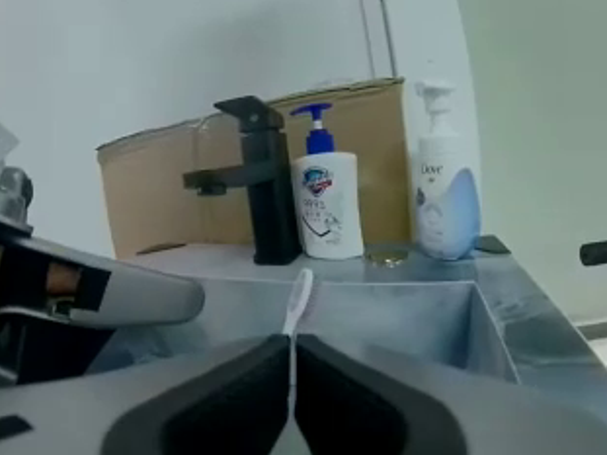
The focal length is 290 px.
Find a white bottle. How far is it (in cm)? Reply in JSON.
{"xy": [323, 176], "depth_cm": 30.2}
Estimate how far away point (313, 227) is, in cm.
31.8
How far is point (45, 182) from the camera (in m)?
0.690
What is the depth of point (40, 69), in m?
0.663
